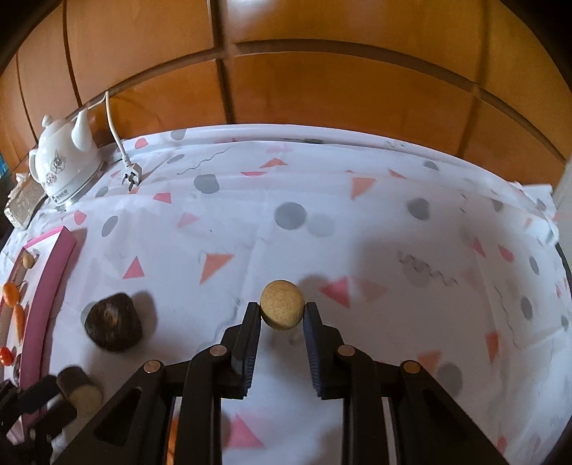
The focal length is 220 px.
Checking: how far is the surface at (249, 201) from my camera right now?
Approximately 21.9 centimetres.
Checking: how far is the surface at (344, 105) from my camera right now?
Approximately 25.6 centimetres.
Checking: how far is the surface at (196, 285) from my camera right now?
Approximately 16.9 centimetres.
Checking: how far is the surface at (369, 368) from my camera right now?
Approximately 6.6 centimetres.
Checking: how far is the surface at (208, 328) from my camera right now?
Approximately 14.7 centimetres.
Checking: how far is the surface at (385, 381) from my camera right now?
Approximately 6.4 centimetres.
